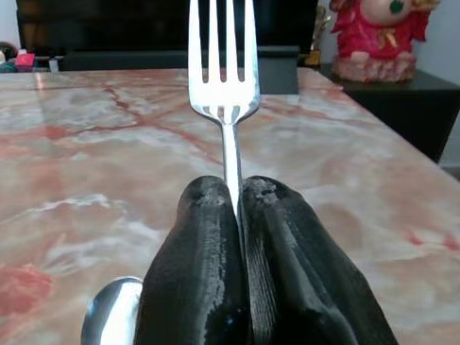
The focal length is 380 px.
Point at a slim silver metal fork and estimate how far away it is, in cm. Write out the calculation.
Position in the image: (234, 97)
Opposite edges: (195, 110), (256, 110)
Size in pixels = 256 - 195 = 61 px
Physical size ≈ 2.1 cm
Depth = focal length * physical size / size in pixels = 380 * 2.1 / 61 = 13.1 cm
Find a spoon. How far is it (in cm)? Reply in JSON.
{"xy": [108, 303], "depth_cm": 18.1}
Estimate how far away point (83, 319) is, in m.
0.198
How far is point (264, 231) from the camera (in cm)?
7.1
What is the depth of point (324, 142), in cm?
39.7
